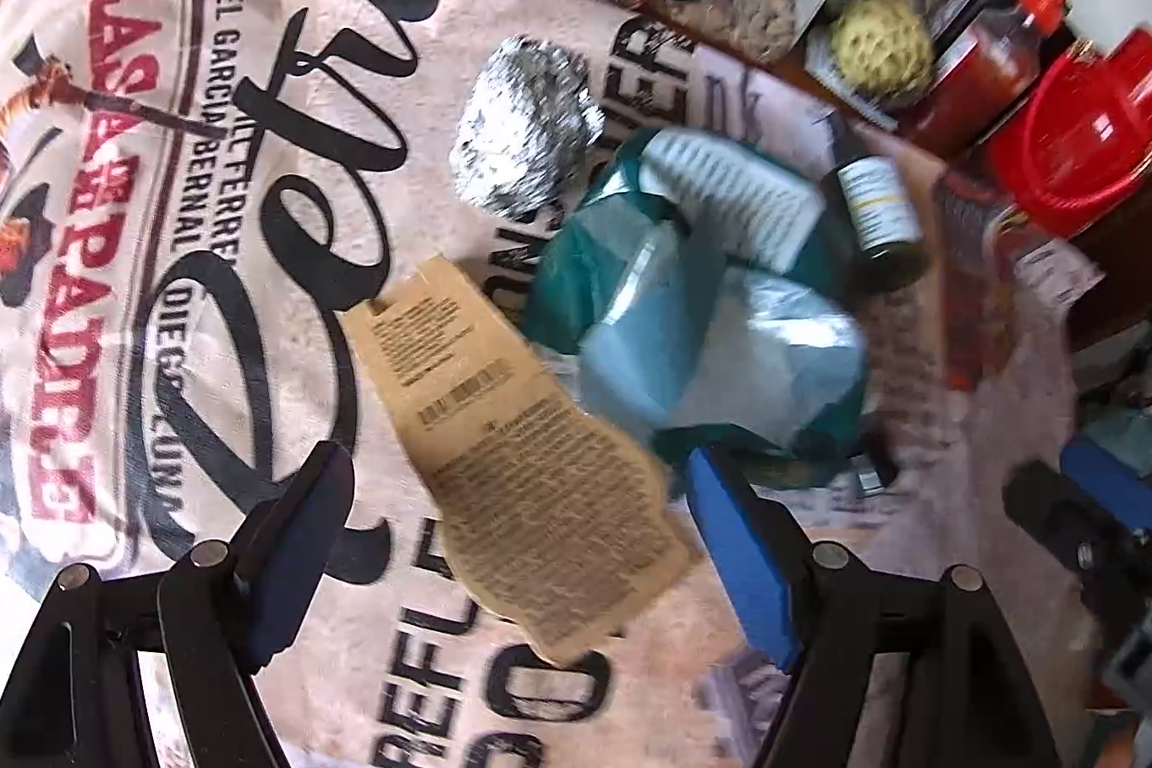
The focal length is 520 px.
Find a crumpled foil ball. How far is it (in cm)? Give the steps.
Pixel: (522, 129)
Opposite edges: (461, 115), (587, 159)
Apparent size = sqrt((587 - 461)^2 + (159 - 115)^2) = 133 px
Physical size: about 4.0 cm
Distance = focal length * physical size / apparent size = 520 * 4.0 / 133 = 15.6 cm
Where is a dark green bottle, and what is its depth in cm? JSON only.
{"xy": [877, 201], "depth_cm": 17.4}
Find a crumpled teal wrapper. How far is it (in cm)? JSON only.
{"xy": [687, 311], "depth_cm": 12.0}
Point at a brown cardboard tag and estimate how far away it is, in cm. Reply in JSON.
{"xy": [518, 447], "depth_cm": 11.2}
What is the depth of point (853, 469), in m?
0.153
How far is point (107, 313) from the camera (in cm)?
14.8
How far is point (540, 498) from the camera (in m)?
0.106
